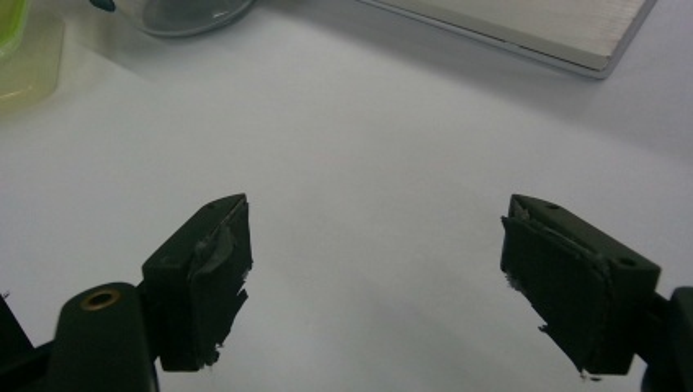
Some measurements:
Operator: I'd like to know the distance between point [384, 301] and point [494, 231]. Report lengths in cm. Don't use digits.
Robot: Six centimetres
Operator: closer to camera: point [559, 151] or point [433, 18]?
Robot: Point [559, 151]
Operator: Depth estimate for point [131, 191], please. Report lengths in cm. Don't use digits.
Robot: Twenty-one centimetres
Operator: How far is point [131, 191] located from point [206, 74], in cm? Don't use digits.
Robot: Eleven centimetres
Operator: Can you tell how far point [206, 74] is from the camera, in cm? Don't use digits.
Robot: Twenty-seven centimetres
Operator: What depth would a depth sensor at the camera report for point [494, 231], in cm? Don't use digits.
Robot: Seventeen centimetres
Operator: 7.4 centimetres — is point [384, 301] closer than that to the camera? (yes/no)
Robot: No
